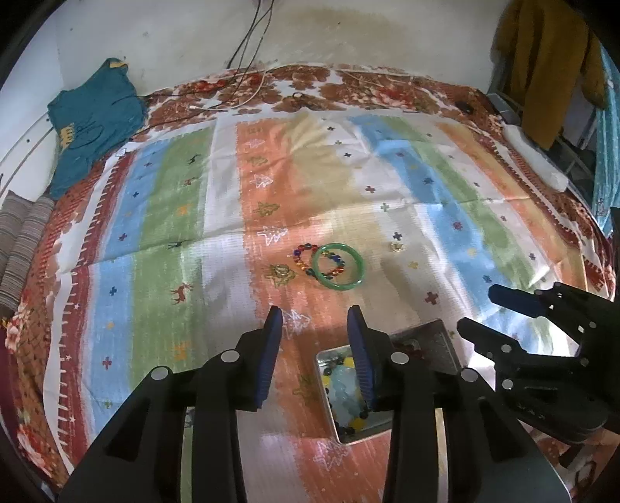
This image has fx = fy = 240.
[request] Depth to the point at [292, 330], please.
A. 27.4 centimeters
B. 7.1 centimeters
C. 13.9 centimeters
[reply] A
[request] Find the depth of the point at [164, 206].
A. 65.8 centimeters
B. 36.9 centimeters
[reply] B
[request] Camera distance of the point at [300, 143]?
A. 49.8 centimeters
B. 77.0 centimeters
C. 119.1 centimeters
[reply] A
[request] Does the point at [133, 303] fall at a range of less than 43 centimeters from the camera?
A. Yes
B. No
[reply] A
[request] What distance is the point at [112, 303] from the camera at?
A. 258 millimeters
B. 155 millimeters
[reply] A
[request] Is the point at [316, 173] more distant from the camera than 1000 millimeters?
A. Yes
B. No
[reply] B
